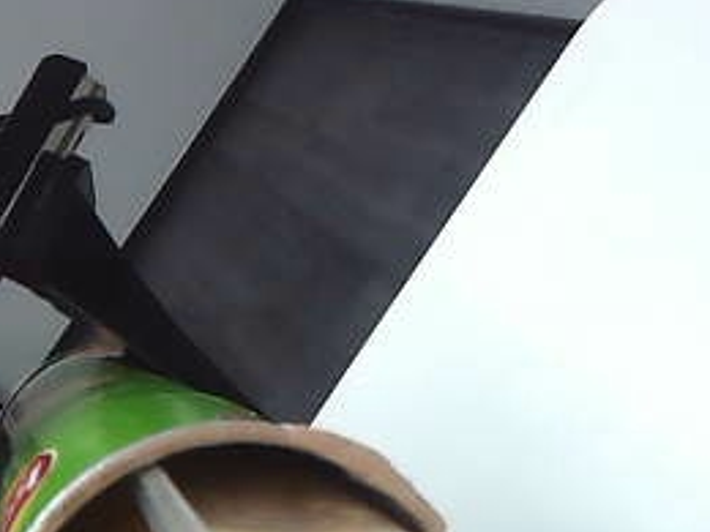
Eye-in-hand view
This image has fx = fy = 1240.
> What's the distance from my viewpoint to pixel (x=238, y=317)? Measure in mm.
2726 millimeters
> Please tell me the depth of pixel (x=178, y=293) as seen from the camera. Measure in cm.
313.8 centimeters
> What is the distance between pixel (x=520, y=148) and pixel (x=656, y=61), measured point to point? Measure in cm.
8.2 centimeters
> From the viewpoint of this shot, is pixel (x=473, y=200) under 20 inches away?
no
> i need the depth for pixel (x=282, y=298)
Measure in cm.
259.1 centimeters
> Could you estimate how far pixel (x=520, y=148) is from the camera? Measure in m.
0.601 meters
